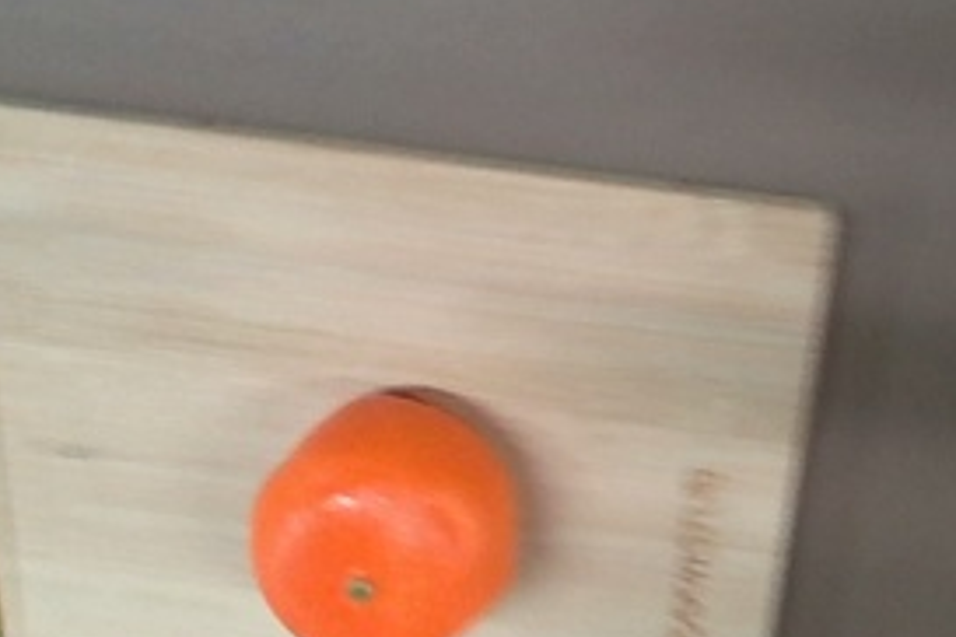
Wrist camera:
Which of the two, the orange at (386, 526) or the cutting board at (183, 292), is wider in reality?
The cutting board.
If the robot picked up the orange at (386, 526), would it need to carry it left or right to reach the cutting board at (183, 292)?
Left.
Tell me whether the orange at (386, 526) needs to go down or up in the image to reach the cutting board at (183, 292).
Up.
